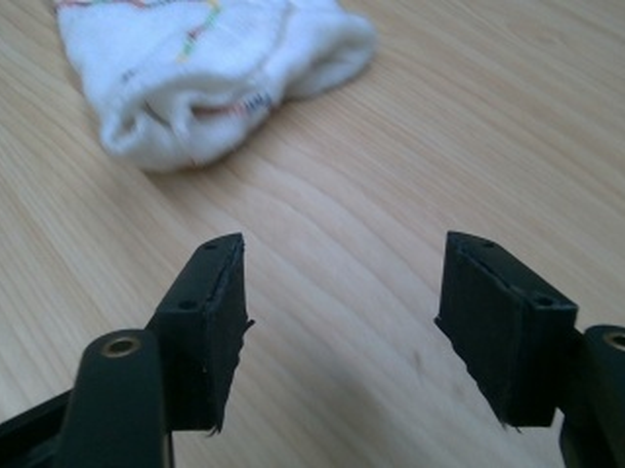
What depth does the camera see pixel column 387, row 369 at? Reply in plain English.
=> In this image, the depth of pixel column 387, row 369 is roughly 13.8 cm.
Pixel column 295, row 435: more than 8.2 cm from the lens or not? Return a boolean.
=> true
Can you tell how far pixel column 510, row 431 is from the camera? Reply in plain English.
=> The camera sees pixel column 510, row 431 at a depth of 13.1 cm.
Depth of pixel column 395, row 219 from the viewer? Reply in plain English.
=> Pixel column 395, row 219 has a depth from the camera of 16.8 cm.
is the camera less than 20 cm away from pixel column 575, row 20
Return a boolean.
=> false
